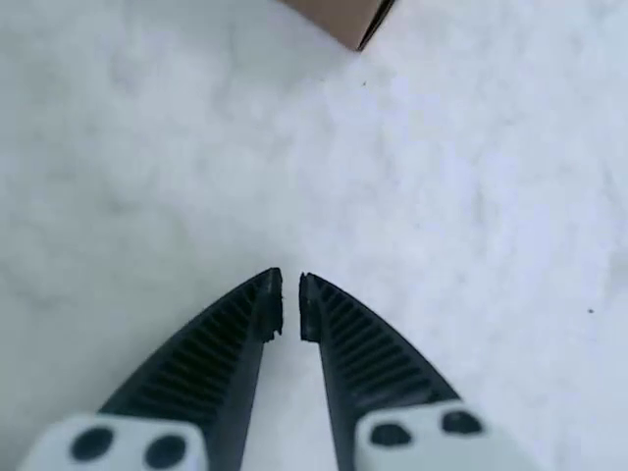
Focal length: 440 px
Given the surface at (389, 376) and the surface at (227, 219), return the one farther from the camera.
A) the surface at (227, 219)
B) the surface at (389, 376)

A) the surface at (227, 219)

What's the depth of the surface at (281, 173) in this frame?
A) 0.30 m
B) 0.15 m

B) 0.15 m

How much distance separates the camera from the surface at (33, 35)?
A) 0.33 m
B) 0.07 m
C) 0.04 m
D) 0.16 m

D) 0.16 m

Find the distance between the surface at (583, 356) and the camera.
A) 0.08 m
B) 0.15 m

B) 0.15 m

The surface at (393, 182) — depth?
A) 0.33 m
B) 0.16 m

B) 0.16 m

